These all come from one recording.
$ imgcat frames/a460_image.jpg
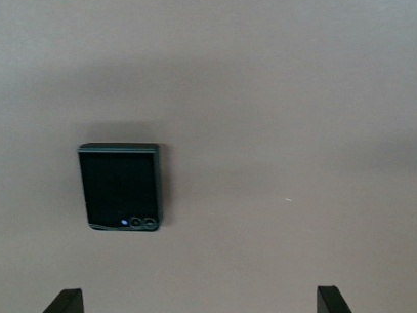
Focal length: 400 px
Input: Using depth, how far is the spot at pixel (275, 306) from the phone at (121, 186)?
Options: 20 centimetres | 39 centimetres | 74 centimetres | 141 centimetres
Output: 20 centimetres
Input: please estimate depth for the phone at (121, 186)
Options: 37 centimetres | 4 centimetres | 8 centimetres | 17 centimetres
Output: 37 centimetres
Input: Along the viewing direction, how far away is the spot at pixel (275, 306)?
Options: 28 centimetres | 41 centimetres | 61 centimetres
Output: 41 centimetres
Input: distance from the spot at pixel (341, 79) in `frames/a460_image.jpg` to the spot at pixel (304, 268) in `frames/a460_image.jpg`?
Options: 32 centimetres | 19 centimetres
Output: 19 centimetres
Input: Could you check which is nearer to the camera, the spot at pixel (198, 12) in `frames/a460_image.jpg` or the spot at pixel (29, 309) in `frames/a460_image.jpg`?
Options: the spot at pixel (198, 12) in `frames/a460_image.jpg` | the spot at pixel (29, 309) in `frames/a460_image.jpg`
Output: the spot at pixel (198, 12) in `frames/a460_image.jpg`
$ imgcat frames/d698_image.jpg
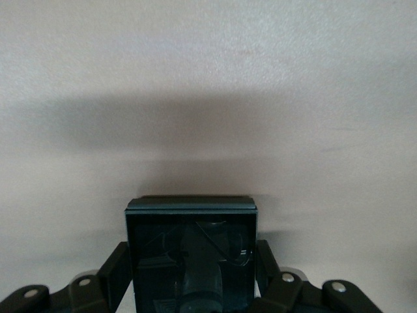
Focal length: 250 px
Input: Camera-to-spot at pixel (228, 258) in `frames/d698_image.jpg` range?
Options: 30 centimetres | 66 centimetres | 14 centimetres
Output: 14 centimetres
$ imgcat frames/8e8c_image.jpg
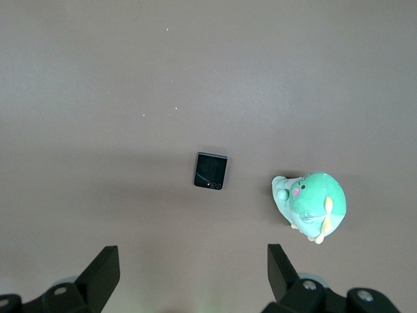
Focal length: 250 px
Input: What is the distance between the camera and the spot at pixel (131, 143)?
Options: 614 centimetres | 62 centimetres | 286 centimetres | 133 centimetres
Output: 62 centimetres
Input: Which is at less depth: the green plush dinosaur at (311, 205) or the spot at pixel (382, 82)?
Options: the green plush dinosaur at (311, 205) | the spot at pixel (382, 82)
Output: the green plush dinosaur at (311, 205)
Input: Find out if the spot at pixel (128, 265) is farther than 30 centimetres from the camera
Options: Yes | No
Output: Yes
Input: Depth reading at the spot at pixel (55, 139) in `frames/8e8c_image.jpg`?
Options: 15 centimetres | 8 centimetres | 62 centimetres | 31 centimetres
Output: 62 centimetres
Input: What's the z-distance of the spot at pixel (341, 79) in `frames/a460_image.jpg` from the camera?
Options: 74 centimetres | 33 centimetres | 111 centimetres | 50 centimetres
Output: 33 centimetres
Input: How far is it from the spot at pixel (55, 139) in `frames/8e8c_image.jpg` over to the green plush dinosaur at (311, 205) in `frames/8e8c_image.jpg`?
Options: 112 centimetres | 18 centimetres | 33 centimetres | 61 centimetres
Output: 61 centimetres
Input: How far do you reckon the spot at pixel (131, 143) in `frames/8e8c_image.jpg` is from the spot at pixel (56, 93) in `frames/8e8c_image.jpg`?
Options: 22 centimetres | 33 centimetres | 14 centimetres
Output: 22 centimetres
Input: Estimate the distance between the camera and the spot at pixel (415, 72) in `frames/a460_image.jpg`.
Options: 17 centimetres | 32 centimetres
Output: 32 centimetres
